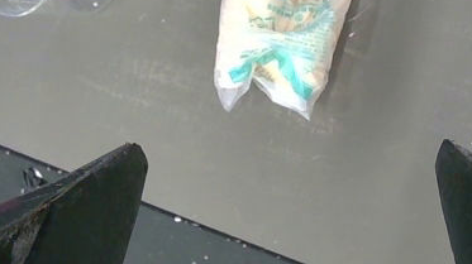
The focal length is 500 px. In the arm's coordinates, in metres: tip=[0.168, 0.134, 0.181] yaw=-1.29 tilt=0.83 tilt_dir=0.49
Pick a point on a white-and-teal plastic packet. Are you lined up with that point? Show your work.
White-and-teal plastic packet: pixel (281, 24)
Where the gripper would land if it went straight down: (355, 101)
Error right in the picture ≈ -0.042 m
Error up in the picture ≈ 0.047 m
Picture right, in the arm's axes = (cos(yaw), sin(yaw)) = (cos(-1.29), sin(-1.29)) = (0.277, -0.961)
Picture up, in the arm's axes = (-sin(yaw), cos(yaw)) = (0.961, 0.277)
Move = error right · picture right + error up · picture up = -0.042 · (0.277, -0.961) + 0.047 · (0.961, 0.277) = (0.034, 0.053) m
Goal = tip + move = (0.168, 0.134) + (0.034, 0.053) = (0.202, 0.187) m
Length of the move = √(0.034² + 0.053²) = 0.063 m
Lined up (within 0.02 m)? 0.063 ≥ 0.02, so no
